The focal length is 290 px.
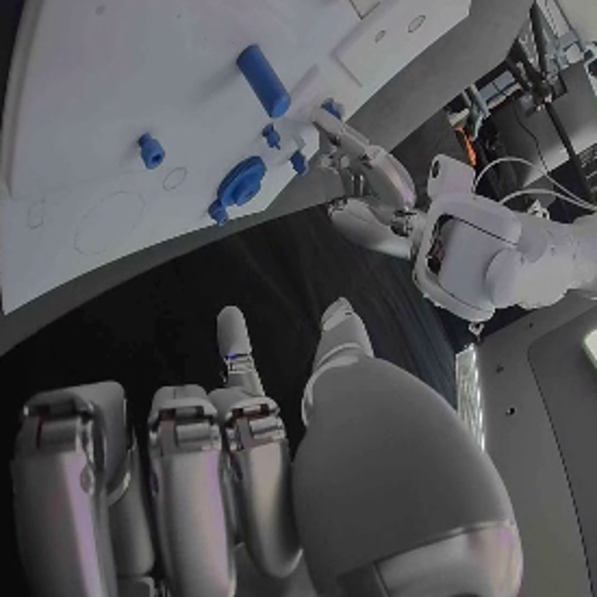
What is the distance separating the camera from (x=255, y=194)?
0.339 metres

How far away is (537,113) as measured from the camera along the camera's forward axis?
1.122 meters

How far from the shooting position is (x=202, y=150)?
9.07 inches

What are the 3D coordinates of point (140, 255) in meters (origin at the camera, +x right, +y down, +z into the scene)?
(-0.177, -0.044, 0.302)

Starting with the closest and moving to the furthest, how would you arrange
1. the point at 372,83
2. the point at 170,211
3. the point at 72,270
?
the point at 72,270 < the point at 170,211 < the point at 372,83

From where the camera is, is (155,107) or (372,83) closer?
(155,107)

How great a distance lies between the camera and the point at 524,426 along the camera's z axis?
1490 millimetres

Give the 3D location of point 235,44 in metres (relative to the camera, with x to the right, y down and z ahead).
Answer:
(-0.037, -0.117, 0.145)

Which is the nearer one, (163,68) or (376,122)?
(163,68)

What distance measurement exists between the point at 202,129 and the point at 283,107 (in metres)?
0.069

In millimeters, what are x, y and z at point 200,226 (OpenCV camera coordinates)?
(-122, -74, 357)

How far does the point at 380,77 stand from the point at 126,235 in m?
0.319

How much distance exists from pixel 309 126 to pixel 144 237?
0.210 metres

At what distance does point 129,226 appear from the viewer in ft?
0.771

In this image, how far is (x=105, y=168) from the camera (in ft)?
0.477

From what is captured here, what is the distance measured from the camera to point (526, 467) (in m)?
1.278

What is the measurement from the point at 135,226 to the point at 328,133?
0.202 metres

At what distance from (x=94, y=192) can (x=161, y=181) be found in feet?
0.209

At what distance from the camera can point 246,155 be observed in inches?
11.64

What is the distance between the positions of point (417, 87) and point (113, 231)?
0.501 m

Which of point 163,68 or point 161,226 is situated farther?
point 161,226

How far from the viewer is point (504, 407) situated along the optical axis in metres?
1.722

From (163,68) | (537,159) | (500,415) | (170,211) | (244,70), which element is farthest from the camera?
(500,415)
